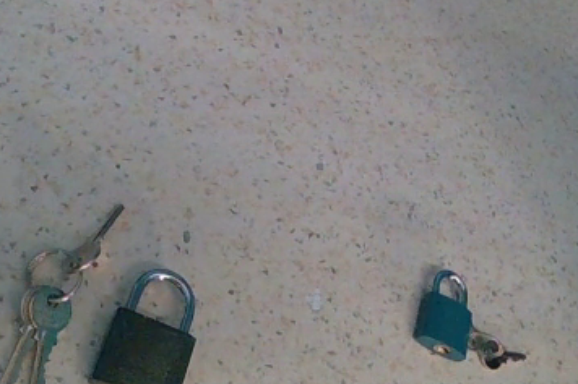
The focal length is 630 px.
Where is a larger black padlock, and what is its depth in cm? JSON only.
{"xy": [143, 360], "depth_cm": 22.3}
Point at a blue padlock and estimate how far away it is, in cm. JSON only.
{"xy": [444, 329], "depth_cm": 28.8}
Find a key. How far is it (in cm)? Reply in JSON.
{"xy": [49, 308], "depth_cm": 22.4}
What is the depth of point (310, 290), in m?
0.280
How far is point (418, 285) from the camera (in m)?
0.307
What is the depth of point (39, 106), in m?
0.265
